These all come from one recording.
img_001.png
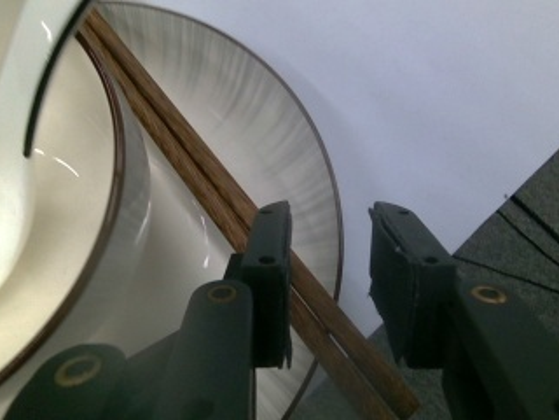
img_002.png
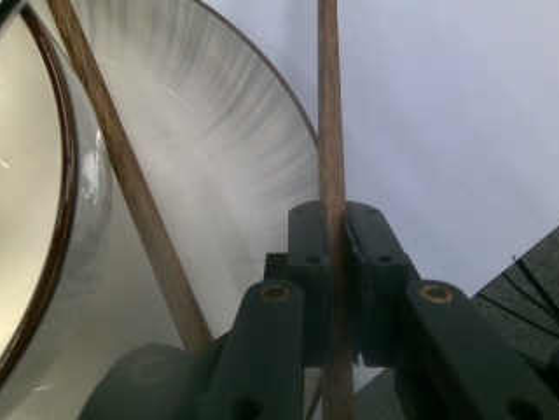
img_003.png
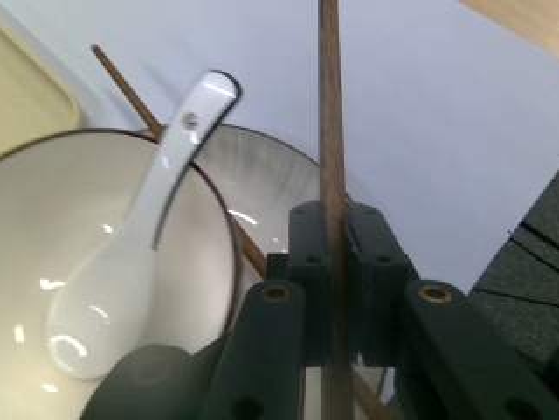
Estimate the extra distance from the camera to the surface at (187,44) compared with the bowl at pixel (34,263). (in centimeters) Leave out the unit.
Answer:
9
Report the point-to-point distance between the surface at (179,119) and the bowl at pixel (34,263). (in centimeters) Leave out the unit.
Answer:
9
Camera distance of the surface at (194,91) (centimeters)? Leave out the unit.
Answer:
13
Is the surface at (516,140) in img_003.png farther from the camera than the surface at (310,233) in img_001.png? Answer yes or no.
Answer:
yes
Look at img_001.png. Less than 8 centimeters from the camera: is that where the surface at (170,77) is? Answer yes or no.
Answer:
no
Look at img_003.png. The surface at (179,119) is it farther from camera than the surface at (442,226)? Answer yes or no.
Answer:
no
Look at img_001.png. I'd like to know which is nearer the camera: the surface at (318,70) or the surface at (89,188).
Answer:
surface at (89,188)
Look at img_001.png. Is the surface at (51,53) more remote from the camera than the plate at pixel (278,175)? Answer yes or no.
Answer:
no
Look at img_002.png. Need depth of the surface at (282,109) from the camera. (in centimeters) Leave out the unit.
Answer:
12
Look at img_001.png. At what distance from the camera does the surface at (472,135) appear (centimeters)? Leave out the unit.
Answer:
17
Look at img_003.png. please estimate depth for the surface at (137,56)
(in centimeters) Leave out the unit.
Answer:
25
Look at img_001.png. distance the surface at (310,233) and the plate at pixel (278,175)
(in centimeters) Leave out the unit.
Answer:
3
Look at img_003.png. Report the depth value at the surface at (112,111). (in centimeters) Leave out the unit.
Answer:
24
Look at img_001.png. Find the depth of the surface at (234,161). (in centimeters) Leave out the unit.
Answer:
15
